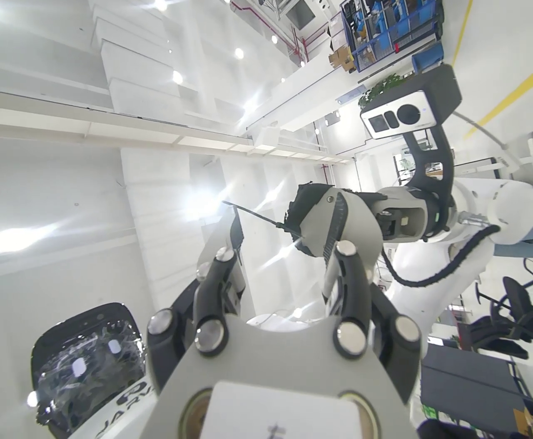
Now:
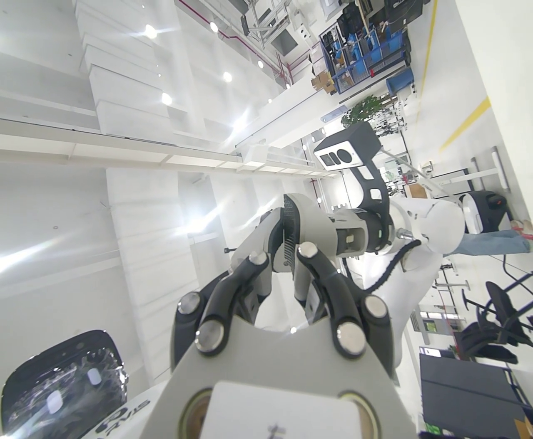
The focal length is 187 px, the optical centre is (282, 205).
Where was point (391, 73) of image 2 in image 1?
[418, 49]
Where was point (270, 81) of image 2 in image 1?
[284, 58]
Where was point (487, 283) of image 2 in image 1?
[504, 278]
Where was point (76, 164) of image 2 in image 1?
[92, 144]
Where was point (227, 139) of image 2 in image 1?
[238, 121]
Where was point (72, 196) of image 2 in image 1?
[90, 175]
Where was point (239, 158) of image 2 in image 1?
[250, 141]
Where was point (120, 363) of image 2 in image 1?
[138, 335]
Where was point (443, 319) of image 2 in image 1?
[448, 310]
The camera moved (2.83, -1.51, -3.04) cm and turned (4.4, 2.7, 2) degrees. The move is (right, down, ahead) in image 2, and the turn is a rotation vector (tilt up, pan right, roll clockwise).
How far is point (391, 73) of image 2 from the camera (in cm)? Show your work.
Match in image 1: (418, 49)
Lens distortion: small
With the camera's turn undone = (418, 49) rotated by (-4.4, -2.7, -2) degrees = (393, 72)
Parallax in x = 393 - 391 = 2 px, too small to triangulate
Estimated depth ~ 405.2 cm
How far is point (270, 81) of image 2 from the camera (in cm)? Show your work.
Match in image 1: (284, 58)
Lens distortion: small
With the camera's turn undone = (284, 58) rotated by (-4.4, -2.7, -2) degrees = (271, 80)
Parallax in x = 271 - 270 = 1 px, too small to triangulate
Estimated depth ~ 663.2 cm
